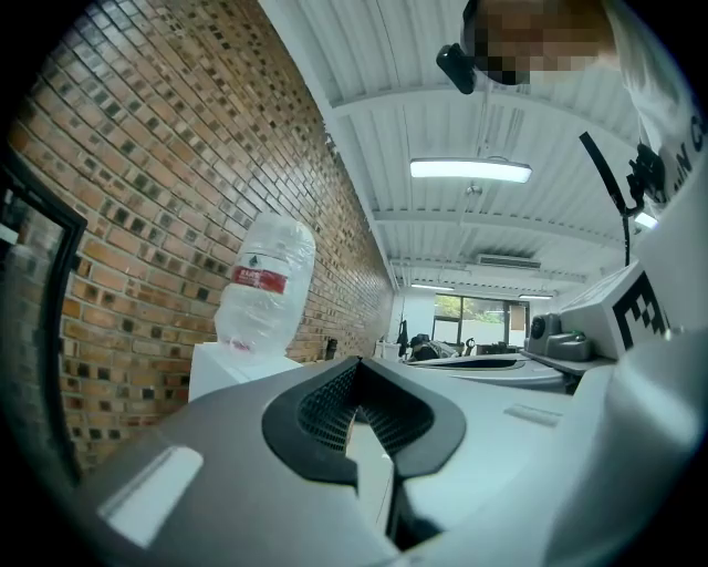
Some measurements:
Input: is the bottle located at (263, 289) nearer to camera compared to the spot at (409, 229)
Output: yes
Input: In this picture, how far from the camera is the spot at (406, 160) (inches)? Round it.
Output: about 65in
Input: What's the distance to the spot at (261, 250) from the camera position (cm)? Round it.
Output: about 43cm
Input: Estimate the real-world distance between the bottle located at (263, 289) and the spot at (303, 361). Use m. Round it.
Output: about 0.95m
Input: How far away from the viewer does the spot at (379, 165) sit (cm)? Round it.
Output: about 181cm
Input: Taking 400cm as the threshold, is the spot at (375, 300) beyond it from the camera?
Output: no
